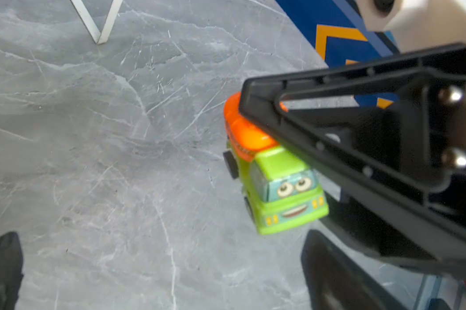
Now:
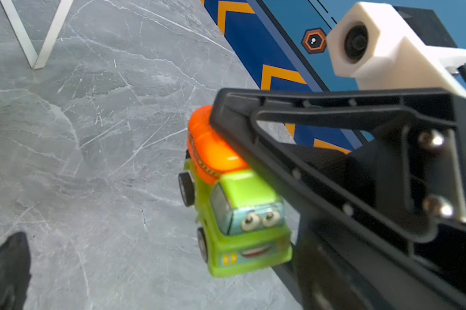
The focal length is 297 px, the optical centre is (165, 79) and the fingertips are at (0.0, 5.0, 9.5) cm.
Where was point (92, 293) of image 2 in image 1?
[171, 240]
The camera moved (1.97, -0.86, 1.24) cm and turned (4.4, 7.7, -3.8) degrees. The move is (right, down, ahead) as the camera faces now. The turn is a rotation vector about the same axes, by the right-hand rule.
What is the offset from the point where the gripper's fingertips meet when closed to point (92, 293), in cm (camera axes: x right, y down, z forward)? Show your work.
Same point in image 1: (171, 240)
Lens distortion: small
Without the rotation = (171, 240) rotated by (-4.4, -7.7, 3.8) degrees = (118, 271)
Parallax in x = 118 - 92 = 26 px
Pixels from centre = 118 - 165 = -47 px
Depth = (focal length × move right - pixels from centre × move ahead) / parallax = (297 × 1.97 - (-47) × 1.24) / 26 = (585.09 - (-58.28)) / 26 = 643.37 / 26 = 24.7 cm
Right of the camera ≈ -6.1 cm
Down from the camera ≈ 16.7 cm
Offset = (right, down, depth) - fingertips = (-6.1, 16.7, 24.7) - (0.0, 5.0, 9.5) = (-6.1, 11.7, 15.2) cm
Between the fingers? no
